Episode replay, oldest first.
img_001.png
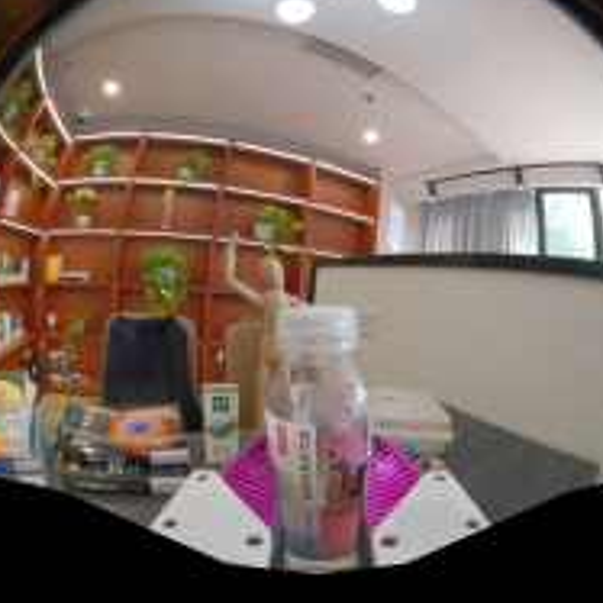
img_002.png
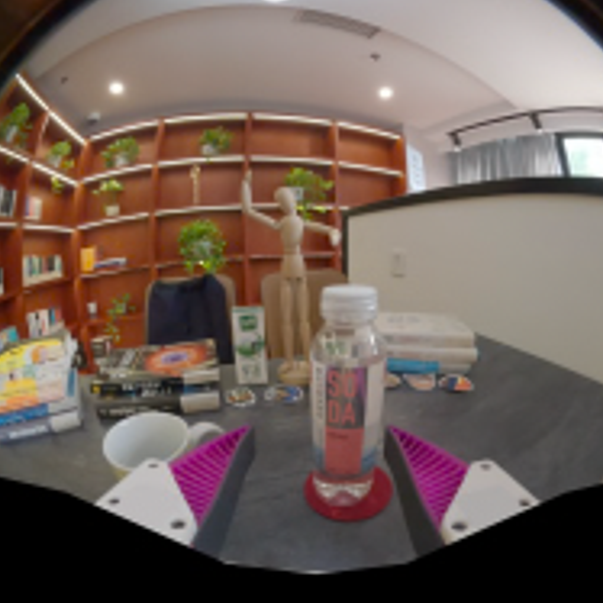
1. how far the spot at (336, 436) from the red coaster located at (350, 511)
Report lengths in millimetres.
About 91 mm
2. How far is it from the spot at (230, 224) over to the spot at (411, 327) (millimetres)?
About 2126 mm
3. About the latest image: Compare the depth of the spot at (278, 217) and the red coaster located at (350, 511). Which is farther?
The spot at (278, 217)
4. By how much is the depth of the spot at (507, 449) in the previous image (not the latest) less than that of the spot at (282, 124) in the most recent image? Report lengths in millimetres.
1857 mm
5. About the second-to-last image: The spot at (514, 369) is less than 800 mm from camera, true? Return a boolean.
True
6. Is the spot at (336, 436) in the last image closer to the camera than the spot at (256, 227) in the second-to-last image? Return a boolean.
True
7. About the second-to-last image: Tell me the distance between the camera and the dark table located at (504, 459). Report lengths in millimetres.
About 368 mm
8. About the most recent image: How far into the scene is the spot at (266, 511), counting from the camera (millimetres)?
About 200 mm
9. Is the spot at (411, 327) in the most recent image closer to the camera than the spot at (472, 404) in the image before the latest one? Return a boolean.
True
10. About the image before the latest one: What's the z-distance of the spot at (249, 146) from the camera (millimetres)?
About 2185 mm
